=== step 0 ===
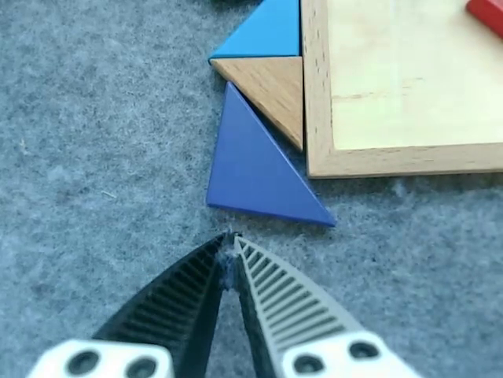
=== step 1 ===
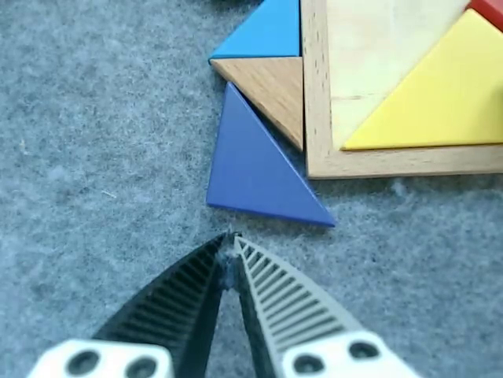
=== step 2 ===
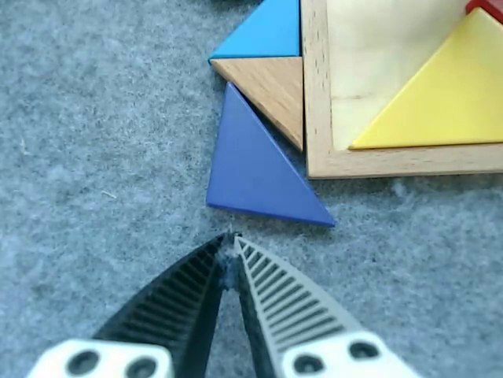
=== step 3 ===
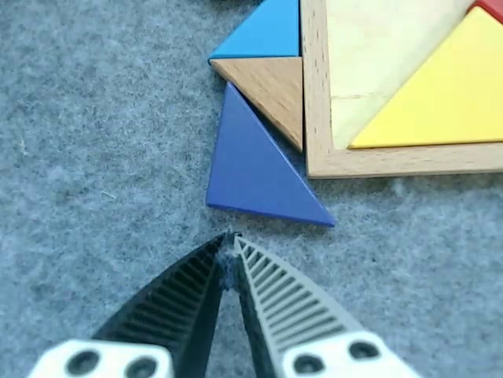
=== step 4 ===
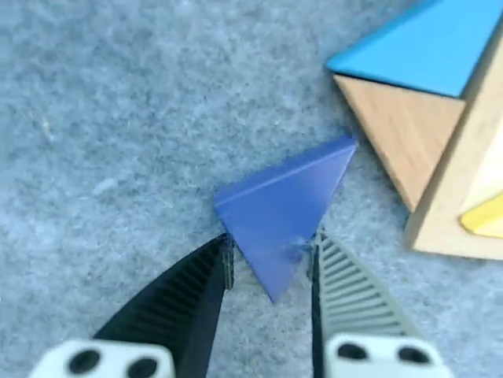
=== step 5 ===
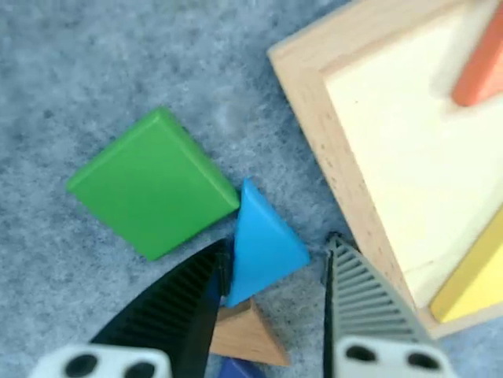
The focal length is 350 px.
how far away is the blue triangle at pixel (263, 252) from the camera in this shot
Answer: 10.9 centimetres
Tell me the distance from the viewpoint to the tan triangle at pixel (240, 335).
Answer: 12.6 centimetres
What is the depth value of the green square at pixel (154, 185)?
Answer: 9.5 centimetres
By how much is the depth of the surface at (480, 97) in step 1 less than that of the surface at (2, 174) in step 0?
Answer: 2.1 centimetres
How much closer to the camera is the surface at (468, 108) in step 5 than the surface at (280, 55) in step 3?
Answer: 3.2 centimetres
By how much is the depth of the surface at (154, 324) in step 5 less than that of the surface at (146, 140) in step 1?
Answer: 5.1 centimetres
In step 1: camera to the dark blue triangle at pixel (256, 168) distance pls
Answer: 12.4 centimetres
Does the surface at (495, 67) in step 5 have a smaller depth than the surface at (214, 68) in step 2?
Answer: Yep
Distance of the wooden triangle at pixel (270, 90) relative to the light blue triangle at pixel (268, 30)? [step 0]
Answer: 2.2 centimetres
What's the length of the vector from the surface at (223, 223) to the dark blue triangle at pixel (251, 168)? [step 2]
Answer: 2.4 centimetres
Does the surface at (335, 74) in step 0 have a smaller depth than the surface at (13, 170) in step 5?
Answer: Nope
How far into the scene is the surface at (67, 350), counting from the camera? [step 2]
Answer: 7.1 centimetres
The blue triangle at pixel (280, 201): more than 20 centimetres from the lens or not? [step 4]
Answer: Nope
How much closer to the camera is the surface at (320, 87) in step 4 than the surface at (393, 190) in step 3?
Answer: 3.1 centimetres
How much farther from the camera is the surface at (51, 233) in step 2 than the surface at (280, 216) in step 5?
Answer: 2.4 centimetres
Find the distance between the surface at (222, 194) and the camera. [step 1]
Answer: 12.4 centimetres
